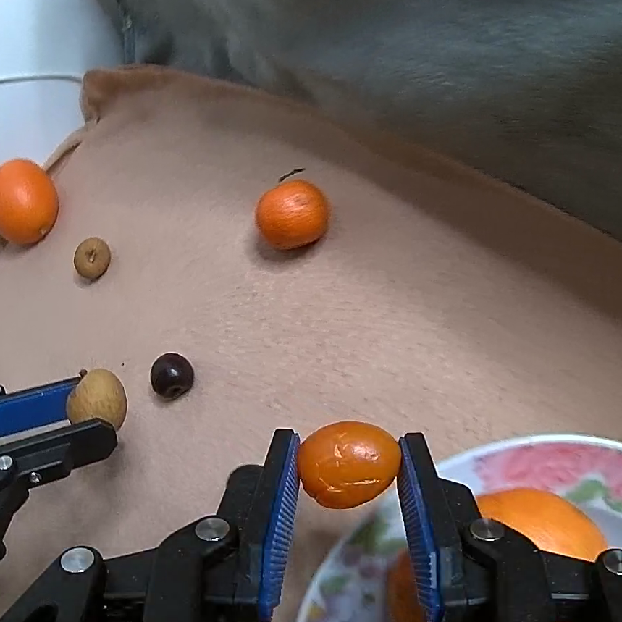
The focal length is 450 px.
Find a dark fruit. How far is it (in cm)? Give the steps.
Location: (173, 376)
Opposite edges: (171, 352), (171, 399)
Span in pixels = 399 - 352 = 47 px
Actual span ≈ 2.4 cm
Distance = focal length · actual span / span in pixels = 450 · 2.4 / 47 = 23.0 cm
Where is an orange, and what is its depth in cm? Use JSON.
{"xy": [20, 193], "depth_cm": 27.0}
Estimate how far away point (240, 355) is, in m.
0.218
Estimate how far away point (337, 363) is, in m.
0.204
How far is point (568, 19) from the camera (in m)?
0.093
